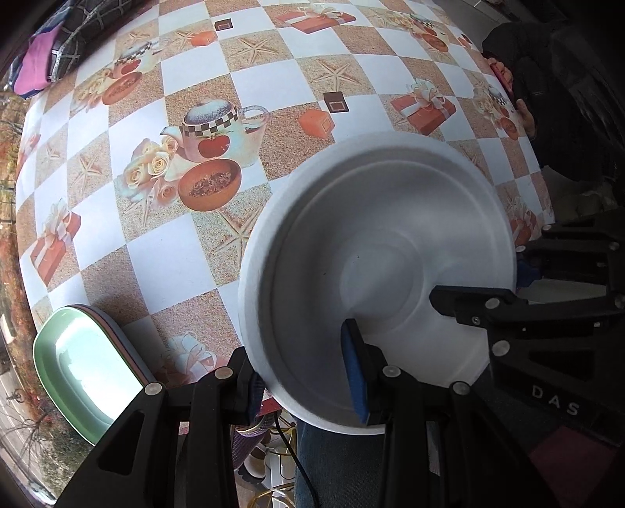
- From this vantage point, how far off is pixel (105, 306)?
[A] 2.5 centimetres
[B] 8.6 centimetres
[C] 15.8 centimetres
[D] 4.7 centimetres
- C
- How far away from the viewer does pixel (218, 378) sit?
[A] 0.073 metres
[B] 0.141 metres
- A
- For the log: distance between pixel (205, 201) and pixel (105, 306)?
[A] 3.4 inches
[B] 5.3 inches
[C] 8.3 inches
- B
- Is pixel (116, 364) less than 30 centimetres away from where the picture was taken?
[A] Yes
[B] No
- A
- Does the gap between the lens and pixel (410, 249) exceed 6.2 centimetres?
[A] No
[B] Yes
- B
